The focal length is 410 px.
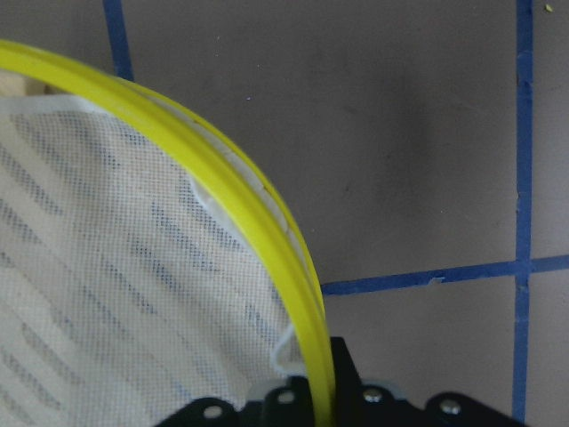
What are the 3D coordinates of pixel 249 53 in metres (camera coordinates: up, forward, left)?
(0.092, 0.239, 0.021)

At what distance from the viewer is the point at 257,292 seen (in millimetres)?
146

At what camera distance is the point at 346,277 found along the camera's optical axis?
0.892 ft

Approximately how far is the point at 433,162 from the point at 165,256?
0.179 meters

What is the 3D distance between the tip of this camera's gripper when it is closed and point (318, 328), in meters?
0.047

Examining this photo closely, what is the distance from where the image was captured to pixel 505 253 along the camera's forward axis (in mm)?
273

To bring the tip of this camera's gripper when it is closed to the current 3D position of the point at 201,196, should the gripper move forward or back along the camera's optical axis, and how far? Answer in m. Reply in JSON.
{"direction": "back", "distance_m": 0.021}

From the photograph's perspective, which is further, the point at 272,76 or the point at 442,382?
the point at 442,382

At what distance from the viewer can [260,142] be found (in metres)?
0.251

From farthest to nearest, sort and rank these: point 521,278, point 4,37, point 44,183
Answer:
point 521,278
point 4,37
point 44,183

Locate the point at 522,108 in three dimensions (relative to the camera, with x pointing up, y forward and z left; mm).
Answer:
(64, 252, -144)

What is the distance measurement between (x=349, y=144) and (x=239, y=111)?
69mm

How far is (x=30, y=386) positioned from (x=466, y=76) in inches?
10.62

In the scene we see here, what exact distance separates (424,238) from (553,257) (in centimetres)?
9.0

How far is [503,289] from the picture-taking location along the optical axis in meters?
0.278

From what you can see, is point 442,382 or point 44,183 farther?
point 442,382

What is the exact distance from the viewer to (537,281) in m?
0.278

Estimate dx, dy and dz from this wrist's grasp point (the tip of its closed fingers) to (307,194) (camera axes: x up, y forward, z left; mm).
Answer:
(70, 99, -1)

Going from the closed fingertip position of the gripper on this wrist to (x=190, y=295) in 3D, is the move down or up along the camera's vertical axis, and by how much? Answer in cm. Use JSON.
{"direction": "up", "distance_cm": 2.7}

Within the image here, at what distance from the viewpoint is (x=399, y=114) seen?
25.0cm

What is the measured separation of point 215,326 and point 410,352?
0.182 meters

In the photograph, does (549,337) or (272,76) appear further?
(549,337)

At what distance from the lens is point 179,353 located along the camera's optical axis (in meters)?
0.157

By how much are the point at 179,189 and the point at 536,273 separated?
0.821 feet

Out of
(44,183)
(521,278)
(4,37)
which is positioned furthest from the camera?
(521,278)

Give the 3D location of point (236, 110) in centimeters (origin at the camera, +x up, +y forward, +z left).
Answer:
(6.1, 24.6, 2.9)

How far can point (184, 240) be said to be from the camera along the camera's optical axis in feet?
0.480
